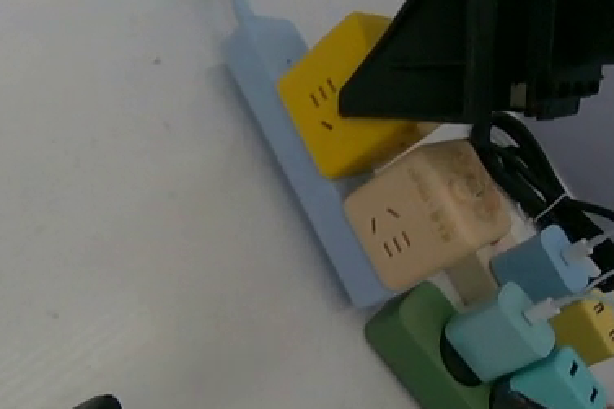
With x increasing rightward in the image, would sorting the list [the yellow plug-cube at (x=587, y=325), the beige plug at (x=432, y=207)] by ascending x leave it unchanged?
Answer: No.
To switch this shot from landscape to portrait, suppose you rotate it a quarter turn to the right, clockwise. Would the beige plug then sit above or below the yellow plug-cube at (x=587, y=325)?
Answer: Above.
